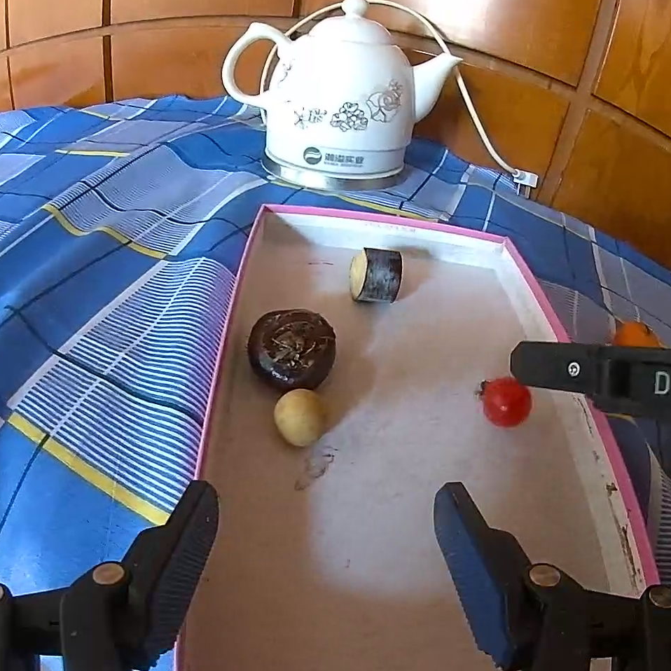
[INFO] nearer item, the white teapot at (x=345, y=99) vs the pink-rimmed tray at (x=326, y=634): pink-rimmed tray
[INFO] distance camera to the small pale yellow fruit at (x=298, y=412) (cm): 18.0
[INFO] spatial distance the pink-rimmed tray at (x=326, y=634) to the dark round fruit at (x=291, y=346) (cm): 12.6
